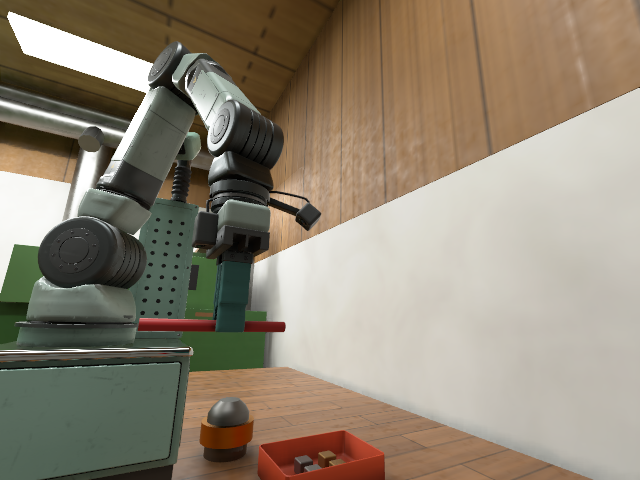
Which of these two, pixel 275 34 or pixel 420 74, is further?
pixel 275 34

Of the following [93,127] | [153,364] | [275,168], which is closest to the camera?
[153,364]

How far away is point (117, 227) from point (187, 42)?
251.8 cm

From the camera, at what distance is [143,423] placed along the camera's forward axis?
1.415 feet

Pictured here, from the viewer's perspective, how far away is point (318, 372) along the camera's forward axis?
1616 millimetres

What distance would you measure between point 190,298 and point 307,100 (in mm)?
1681

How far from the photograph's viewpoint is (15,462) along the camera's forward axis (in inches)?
14.35

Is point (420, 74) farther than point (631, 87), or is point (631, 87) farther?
point (420, 74)

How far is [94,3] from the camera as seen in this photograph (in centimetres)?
212.1

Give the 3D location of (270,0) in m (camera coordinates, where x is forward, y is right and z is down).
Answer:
(2.069, -0.334, -1.617)

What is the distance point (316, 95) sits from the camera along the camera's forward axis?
2.177m

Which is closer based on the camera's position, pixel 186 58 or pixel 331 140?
pixel 186 58

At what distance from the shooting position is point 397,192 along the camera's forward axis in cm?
127.4

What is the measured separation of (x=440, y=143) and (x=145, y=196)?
0.973 metres

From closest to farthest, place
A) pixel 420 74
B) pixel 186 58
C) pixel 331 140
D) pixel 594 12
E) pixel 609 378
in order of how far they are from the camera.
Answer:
pixel 186 58, pixel 609 378, pixel 594 12, pixel 420 74, pixel 331 140

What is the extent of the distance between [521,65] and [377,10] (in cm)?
105.9

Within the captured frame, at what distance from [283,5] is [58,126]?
2.517 metres

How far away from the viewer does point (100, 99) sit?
3073mm

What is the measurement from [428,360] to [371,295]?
1.223ft

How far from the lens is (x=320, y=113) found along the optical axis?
81.55 inches

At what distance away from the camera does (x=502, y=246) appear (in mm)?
856

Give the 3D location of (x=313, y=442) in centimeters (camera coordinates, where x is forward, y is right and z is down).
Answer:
(64.1, -1.4, 42.3)

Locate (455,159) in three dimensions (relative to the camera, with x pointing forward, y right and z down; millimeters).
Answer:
(1040, 460, -273)
